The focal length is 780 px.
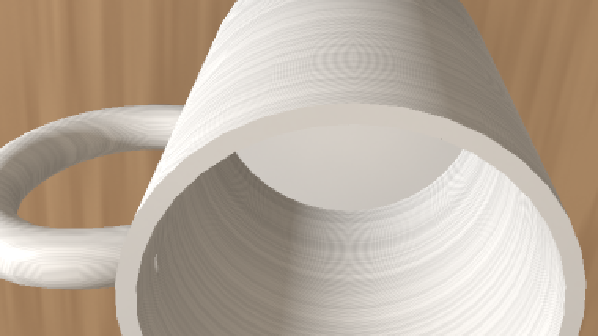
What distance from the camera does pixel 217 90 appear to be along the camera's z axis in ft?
0.396

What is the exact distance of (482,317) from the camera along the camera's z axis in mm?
143

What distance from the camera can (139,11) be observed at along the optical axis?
0.182 meters

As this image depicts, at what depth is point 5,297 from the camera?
0.223 meters

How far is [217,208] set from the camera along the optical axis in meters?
0.169

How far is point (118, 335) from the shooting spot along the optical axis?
22.8 cm

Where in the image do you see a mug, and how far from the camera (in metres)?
(318,211), 0.198 metres

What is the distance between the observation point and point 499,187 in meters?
0.157

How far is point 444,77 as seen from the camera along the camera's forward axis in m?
0.113
